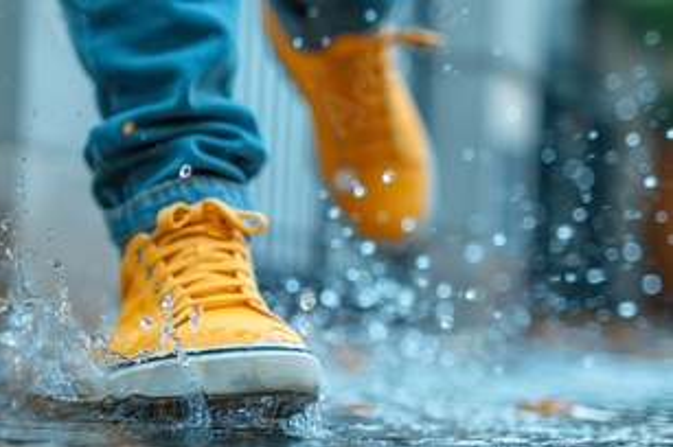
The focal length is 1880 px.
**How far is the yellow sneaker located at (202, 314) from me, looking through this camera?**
about 45.4 inches

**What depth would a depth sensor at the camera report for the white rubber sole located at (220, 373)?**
about 44.1 inches

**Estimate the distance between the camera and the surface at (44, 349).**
about 49.2 inches

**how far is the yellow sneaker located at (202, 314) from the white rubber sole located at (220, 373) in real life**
about 1.9 inches

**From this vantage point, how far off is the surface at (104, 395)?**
about 46.1 inches

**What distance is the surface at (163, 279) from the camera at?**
about 47.2 inches

